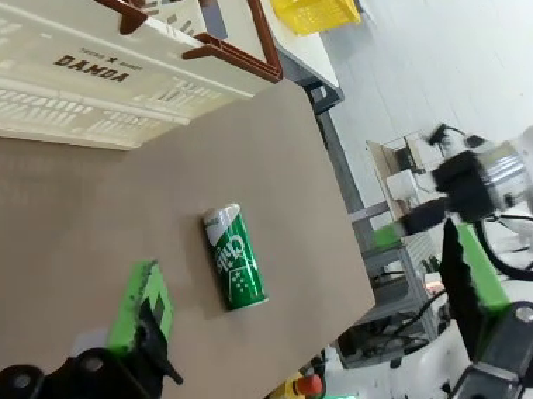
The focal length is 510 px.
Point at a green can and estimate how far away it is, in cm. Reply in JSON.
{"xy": [239, 276], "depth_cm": 62.2}
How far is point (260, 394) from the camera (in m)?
0.607
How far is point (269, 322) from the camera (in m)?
0.707
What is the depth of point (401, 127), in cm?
451.1
